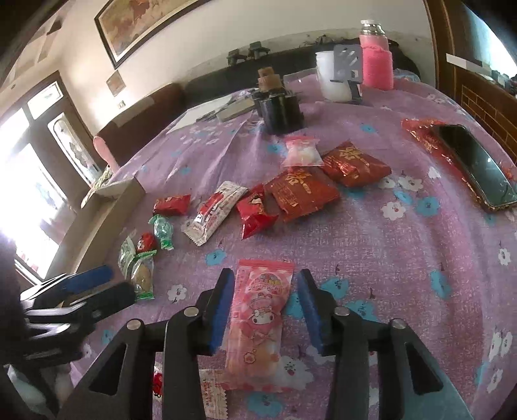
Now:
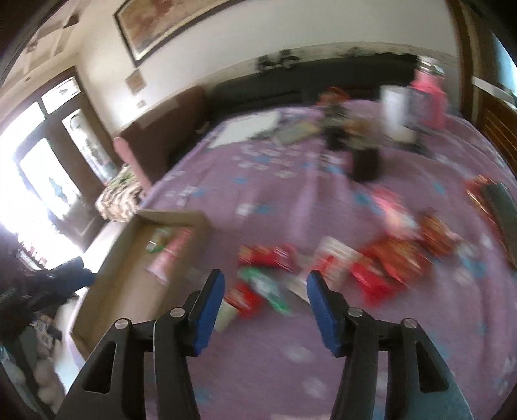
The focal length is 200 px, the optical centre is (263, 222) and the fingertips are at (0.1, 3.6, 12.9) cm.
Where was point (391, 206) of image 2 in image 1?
[294, 144]
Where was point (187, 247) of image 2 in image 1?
[115, 208]
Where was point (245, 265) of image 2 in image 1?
[154, 215]
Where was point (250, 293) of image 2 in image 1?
[152, 238]
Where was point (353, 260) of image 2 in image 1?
[238, 195]
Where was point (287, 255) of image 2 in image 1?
[184, 200]
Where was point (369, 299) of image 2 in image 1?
[245, 230]
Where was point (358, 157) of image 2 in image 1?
[269, 110]
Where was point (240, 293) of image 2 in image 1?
[145, 239]
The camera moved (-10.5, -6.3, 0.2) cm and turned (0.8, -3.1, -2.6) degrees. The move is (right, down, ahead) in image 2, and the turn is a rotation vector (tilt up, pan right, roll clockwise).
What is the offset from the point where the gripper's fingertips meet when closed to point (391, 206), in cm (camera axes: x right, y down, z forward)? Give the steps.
Match in image 1: (294, 144)
Lens distortion: too large to triangulate
Estimated depth: about 20.5 cm
Right of the camera: about 15.4 cm
Down from the camera: about -1.9 cm
Offset = (right, down, depth) - fingertips = (15.4, -1.9, 20.5) - (0.1, 3.6, 12.9) = (15.3, -5.5, 7.6) cm
Is that point where the fingertips would close? no
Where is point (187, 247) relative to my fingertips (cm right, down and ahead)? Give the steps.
Match in image 1: (115, 208)
Lens distortion: too large to triangulate
Estimated depth: about 25.2 cm
Right of the camera: about -10.2 cm
Down from the camera: about 3.4 cm
Offset = (right, down, depth) - fingertips = (-10.2, 3.4, 25.2) - (0.1, 3.6, 12.9) = (-10.3, -0.2, 12.3) cm
Is that point where the fingertips would close? no
